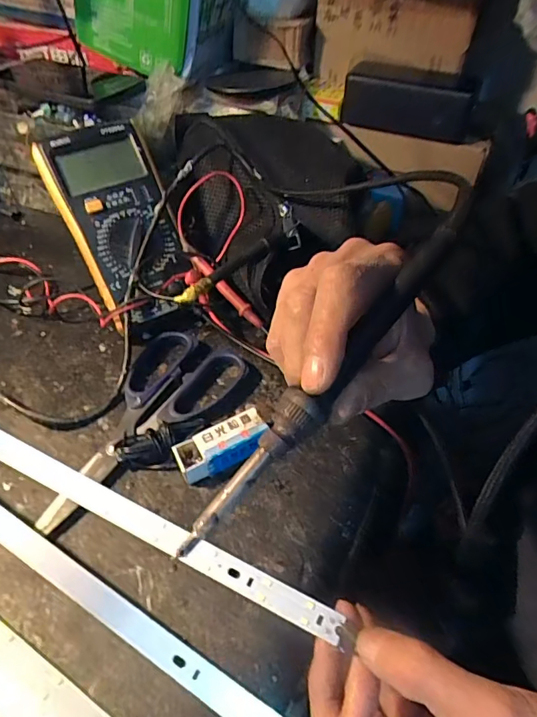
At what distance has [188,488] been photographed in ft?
0.959

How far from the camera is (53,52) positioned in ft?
1.869

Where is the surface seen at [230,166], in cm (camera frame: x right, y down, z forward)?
(-3.2, -16.2, 39.1)

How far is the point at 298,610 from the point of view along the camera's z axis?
24.5 centimetres

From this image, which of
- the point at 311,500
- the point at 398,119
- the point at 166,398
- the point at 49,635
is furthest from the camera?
the point at 398,119

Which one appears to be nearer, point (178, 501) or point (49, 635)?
point (49, 635)

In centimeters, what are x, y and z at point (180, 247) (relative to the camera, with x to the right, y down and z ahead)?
(-7.3, -9.2, 38.4)

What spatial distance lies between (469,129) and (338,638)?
463 millimetres

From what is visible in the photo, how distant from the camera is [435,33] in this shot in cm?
44.8

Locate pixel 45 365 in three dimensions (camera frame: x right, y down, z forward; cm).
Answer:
(-17.8, 0.6, 37.0)

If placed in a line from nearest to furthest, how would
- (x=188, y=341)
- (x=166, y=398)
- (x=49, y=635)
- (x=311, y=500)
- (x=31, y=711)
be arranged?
(x=31, y=711)
(x=49, y=635)
(x=311, y=500)
(x=166, y=398)
(x=188, y=341)

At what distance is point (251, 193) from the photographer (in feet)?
1.256

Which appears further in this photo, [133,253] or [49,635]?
[133,253]

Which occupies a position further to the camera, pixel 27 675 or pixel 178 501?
pixel 178 501

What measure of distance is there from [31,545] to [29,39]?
0.619 meters

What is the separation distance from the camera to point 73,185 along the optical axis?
1.207 feet

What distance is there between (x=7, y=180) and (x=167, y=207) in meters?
0.269

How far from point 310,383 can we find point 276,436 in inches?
1.07

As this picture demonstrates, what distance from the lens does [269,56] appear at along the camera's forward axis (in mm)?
504

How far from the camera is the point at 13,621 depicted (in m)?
0.240

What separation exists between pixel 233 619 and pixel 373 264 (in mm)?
193

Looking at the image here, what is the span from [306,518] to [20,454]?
0.177 m

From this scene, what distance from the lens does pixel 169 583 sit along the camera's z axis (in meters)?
0.255
